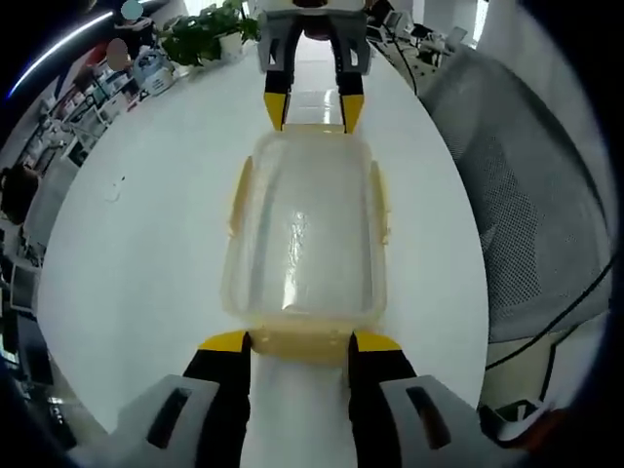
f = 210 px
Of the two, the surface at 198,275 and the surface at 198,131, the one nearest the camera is the surface at 198,275.
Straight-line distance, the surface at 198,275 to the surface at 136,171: 0.303 meters.
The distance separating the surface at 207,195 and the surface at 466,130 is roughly 0.414 meters.
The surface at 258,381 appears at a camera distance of 0.147 meters.
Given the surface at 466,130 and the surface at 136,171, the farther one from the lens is the surface at 136,171.
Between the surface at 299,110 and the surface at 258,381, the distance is 0.365 meters.
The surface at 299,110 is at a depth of 0.292 meters.
